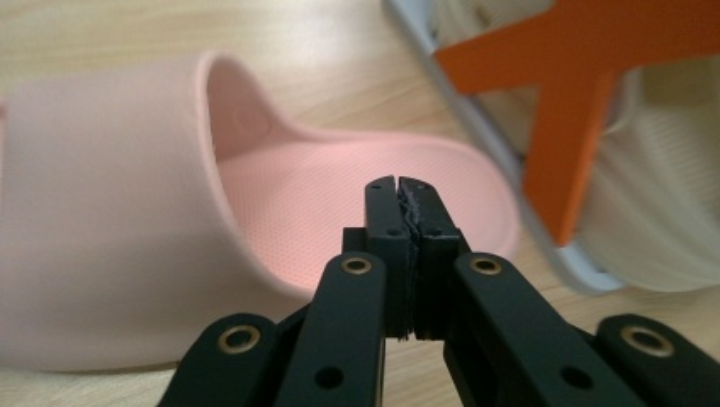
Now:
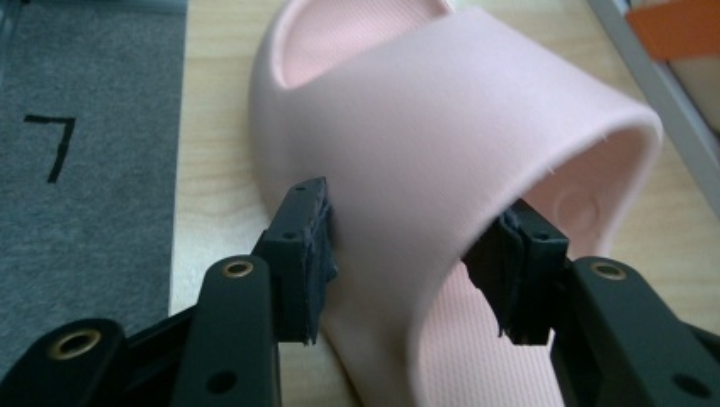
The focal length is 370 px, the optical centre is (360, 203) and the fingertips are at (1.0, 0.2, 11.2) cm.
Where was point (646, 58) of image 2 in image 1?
[454, 92]
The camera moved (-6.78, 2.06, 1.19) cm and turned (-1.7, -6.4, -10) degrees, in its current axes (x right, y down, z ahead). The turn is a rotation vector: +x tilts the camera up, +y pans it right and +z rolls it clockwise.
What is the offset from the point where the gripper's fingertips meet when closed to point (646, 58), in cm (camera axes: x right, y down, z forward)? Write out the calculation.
In image 1: (454, 92)
Lens distortion: small
Corrected for the turn = (454, 92) rotated by (1.7, 6.4, 10) degrees = (520, 98)
Shift in x = 520 - 646 = -126 px
Pixels from centre = 520 - 360 = 160 px
Depth = (focal length × move right - pixels from centre × move ahead) / shift = (370 × (-6.78) - 160 × 1.19) / (-126) = (-2508.6 - 190.4) / (-126) = -2699 / (-126) = 21.4 cm
Right of the camera ≈ 16.7 cm
Down from the camera ≈ -8.5 cm
Offset = (right, down, depth) - fingertips = (16.7, -8.5, 21.4) - (1.0, 0.2, 11.2) = (15.7, -8.7, 10.2) cm
Would the fingertips close on that exact spot? no
